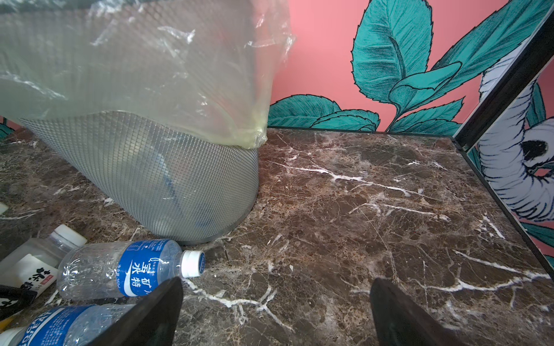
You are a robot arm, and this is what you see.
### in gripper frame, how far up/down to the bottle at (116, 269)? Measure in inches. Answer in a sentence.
In the tool frame, the vertical correction needed to align with the bottle at (116, 269) is 4 in down.

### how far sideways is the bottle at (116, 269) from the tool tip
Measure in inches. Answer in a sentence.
Relative to the jaws, the side-to-side position of the bottle at (116, 269) is 7 in left.

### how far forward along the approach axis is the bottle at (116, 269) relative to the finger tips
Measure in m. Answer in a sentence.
To be level with the bottle at (116, 269), the gripper must still advance 0.10 m.

